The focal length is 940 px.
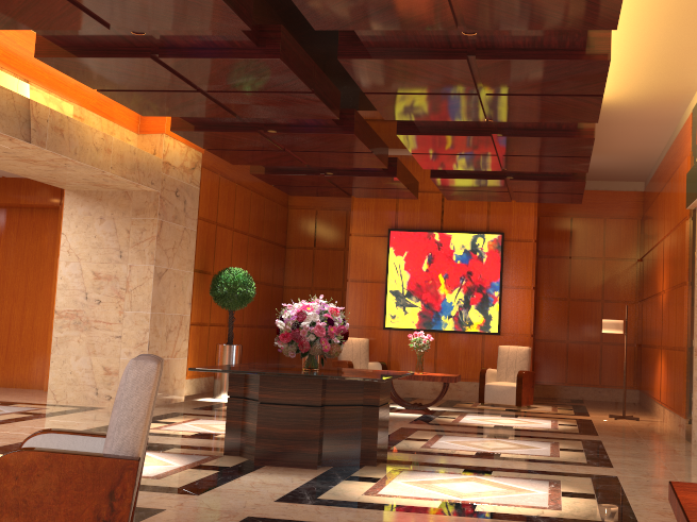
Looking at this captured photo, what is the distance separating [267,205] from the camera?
17703 millimetres

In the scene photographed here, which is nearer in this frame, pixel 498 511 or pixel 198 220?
pixel 498 511

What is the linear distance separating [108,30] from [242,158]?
505cm

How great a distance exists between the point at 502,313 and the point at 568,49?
9020mm

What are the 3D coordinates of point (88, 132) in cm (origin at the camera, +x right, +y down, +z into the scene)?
(-280, -140, 1037)

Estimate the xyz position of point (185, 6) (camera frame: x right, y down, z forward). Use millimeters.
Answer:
(-1123, -1761, 6571)

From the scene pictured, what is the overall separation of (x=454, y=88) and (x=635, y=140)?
6737mm

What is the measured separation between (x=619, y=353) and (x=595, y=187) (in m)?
3.19

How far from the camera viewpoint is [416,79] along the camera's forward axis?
804 cm

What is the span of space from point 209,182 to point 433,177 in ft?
12.1

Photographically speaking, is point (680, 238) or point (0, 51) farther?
point (680, 238)

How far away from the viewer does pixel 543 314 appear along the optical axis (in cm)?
1781

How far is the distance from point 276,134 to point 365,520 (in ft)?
19.9

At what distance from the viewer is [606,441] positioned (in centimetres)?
1045

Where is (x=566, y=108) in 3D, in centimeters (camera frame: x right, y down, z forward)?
(205, -143, 873)

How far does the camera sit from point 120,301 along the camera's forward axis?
1221 centimetres

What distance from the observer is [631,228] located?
1758 centimetres

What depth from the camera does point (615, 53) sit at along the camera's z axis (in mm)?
9844

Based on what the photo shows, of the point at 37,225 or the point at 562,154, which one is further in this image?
the point at 37,225

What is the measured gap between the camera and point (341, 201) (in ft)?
61.9

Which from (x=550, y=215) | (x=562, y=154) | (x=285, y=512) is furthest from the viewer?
(x=550, y=215)

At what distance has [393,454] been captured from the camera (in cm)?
862

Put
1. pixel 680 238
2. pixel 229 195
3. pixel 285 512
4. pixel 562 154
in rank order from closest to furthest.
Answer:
pixel 285 512
pixel 562 154
pixel 680 238
pixel 229 195
